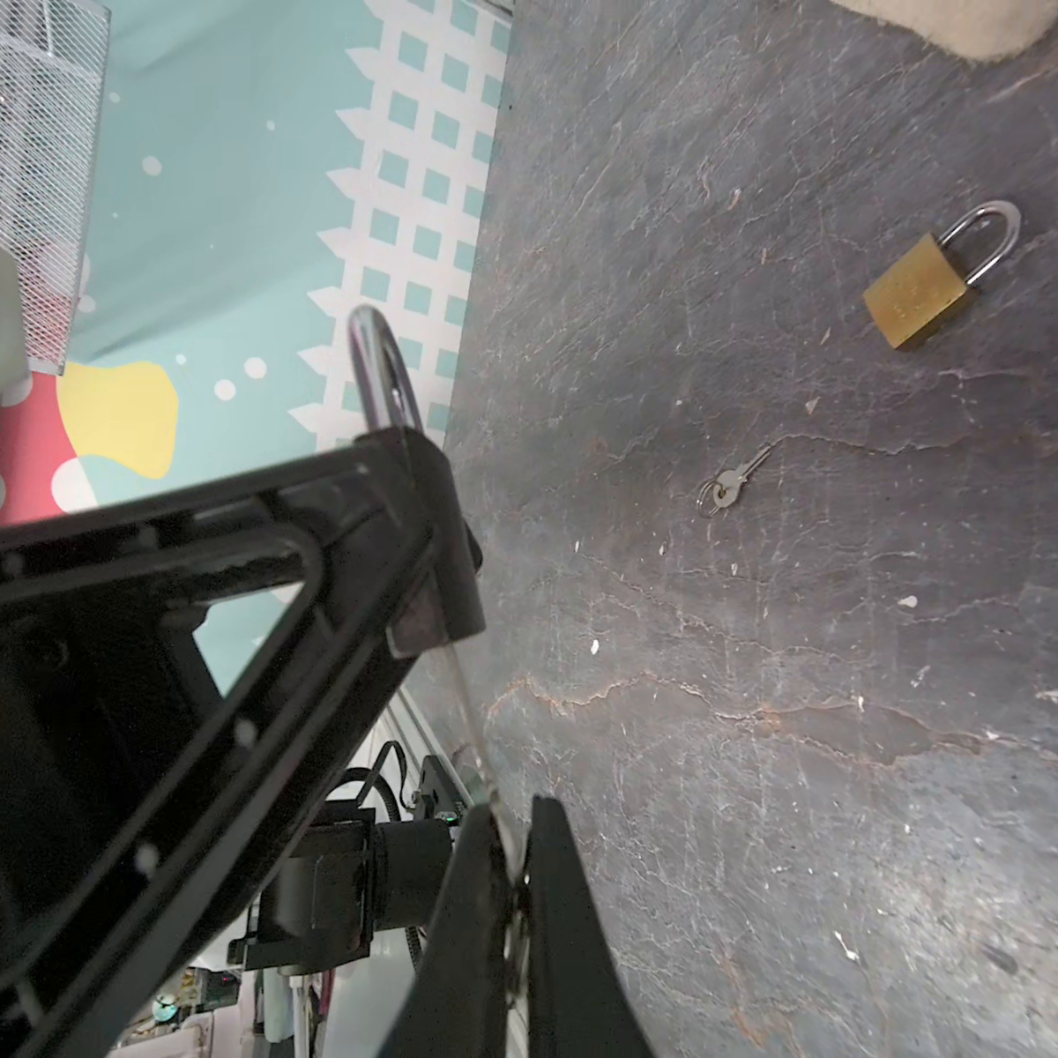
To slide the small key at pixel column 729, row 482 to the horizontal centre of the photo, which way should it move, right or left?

left

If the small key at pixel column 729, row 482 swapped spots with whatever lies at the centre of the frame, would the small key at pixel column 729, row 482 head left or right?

left

